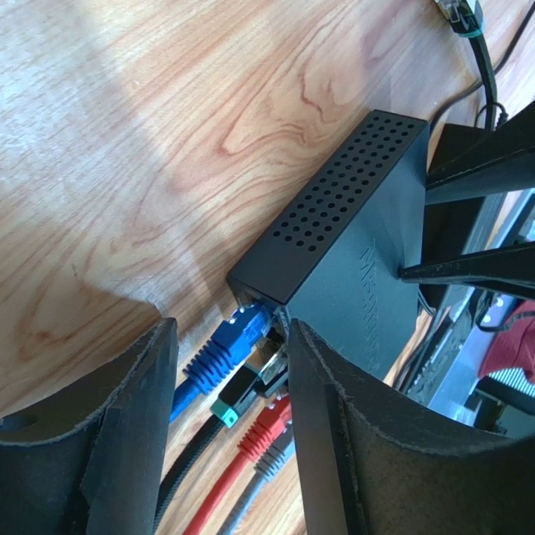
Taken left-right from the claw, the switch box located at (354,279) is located 0.048 m to the right.
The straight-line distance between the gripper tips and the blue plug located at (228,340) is 0.007 m.
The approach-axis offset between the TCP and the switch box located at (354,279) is 0.038 m.
